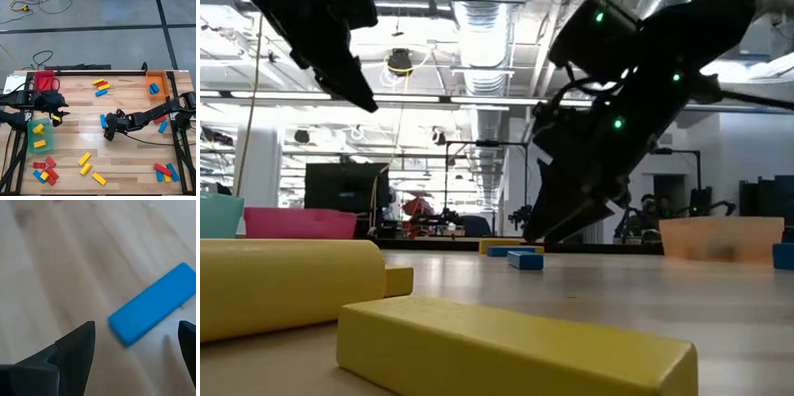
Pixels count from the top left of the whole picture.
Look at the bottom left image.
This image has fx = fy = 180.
what correction lines the end effector up with the blue block at (x=157, y=303)? horizontal and vertical Jog 0.016 m to the right and 0.008 m up.
Measured only along the gripper's pointing direction, how far away from the fingertips is the blue block at (x=157, y=303)? 0.023 m in the pointing direction.
